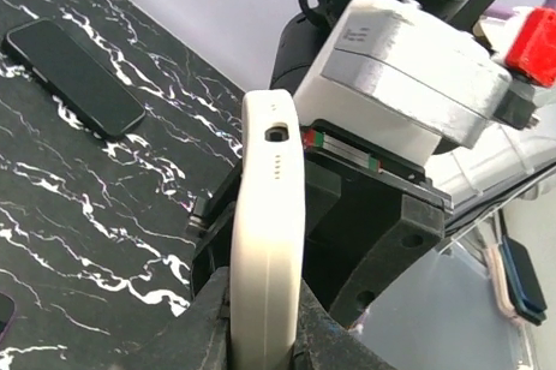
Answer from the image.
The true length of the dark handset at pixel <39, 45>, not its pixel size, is 5.9 in.
